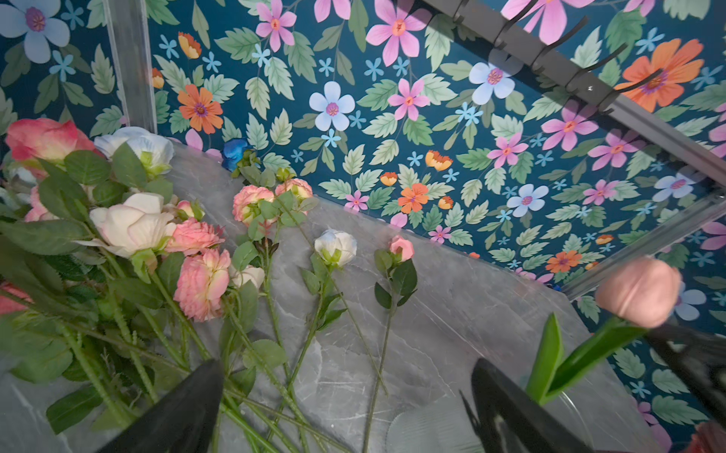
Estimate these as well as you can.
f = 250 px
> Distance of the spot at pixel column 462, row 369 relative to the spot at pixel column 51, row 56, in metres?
0.765 m
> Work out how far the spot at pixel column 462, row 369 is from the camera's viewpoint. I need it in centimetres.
43.7 cm
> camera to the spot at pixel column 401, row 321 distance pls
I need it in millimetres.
452 mm
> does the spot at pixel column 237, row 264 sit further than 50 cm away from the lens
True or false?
False
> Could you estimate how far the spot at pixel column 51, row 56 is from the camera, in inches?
13.8 in
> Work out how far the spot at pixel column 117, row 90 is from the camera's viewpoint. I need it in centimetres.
46.2 cm
